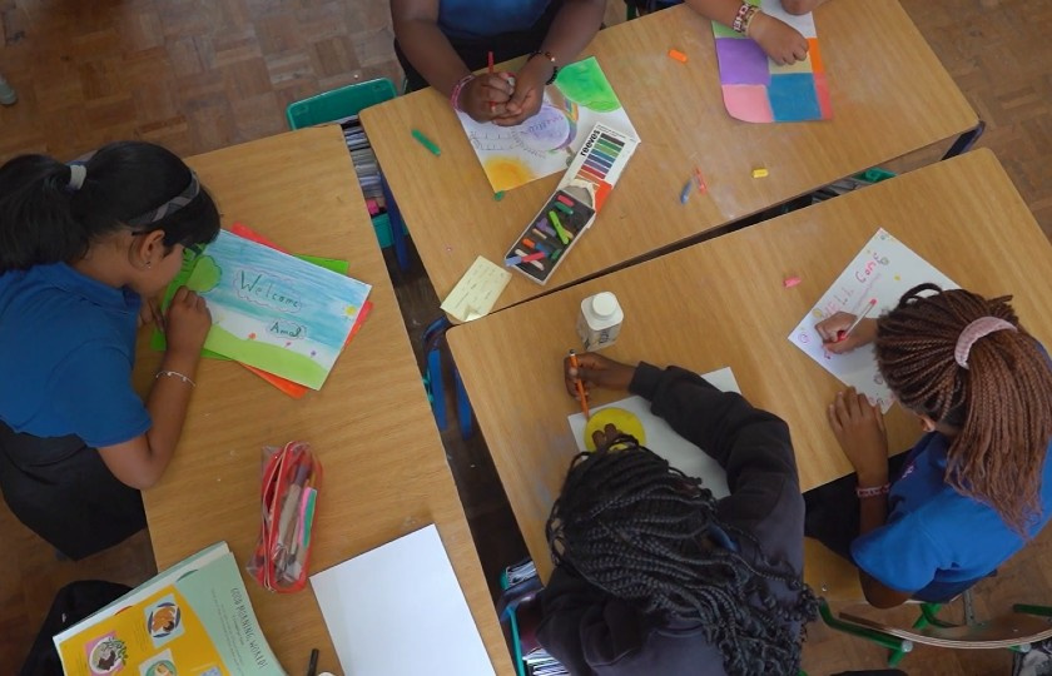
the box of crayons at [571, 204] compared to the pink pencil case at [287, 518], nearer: the pink pencil case
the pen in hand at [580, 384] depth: 6.7 ft
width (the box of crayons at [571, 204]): 0.3 ft
